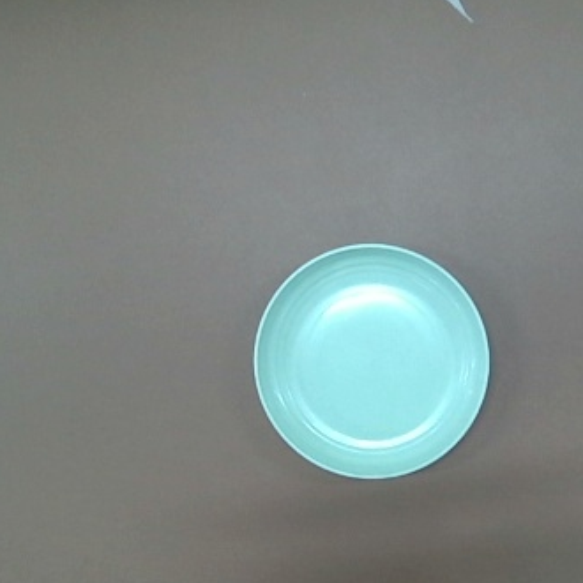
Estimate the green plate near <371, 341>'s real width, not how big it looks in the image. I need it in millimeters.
About 196 mm.
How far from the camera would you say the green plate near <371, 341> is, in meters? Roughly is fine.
About 0.59 m.
